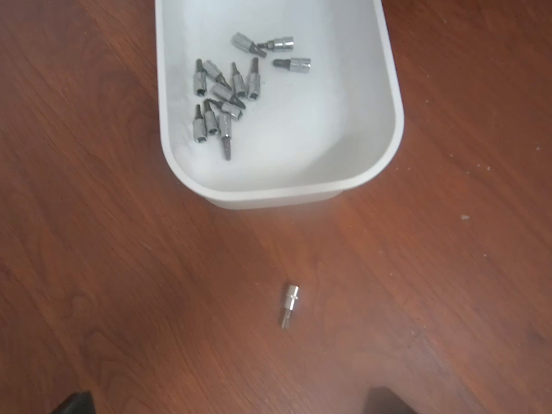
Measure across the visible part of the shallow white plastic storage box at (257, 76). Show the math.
Real span ≈ 17.0 cm
Endpoints: (158, 80), (395, 72)
Span in the image = √((395 − 158)² + (80 − 72)²) = 237 px
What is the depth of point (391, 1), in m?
0.299
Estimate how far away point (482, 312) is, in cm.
23.8
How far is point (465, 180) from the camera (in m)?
0.259
